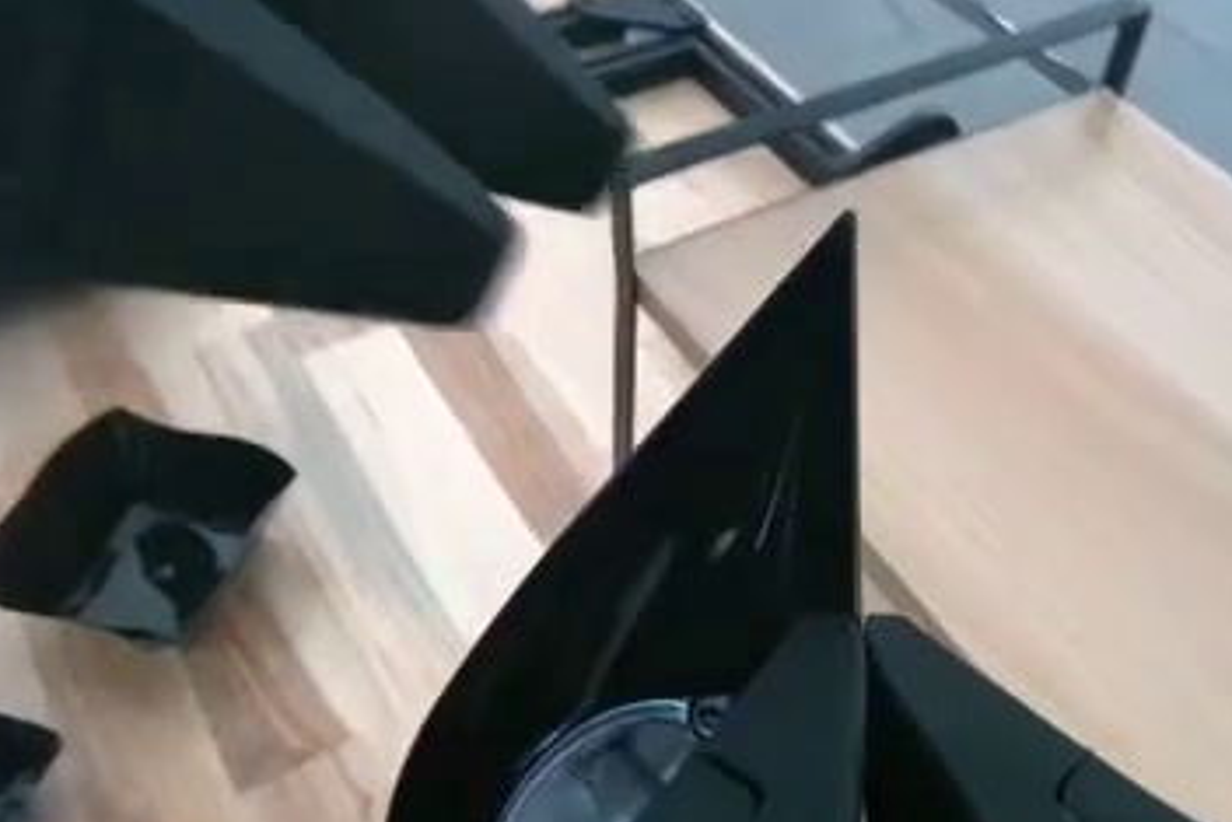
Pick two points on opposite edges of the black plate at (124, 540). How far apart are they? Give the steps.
True size ≈ 7.8 cm
Edge pixels: (45, 465), (215, 589)
Size in pixels = √((215 - 45)² + (589 - 465)²) = 210 px
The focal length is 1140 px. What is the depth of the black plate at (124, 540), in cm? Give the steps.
Depth = focal length × true size / size in pixels = 1140 × 7.8 / 210 = 42.3 cm
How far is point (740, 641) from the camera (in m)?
0.12
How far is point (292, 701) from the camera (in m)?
0.40
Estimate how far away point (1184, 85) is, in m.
2.15
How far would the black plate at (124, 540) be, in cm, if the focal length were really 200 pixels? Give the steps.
Depth = focal length × true size / size in pixels = 200 × 7.8 / 210 = 7.4 cm
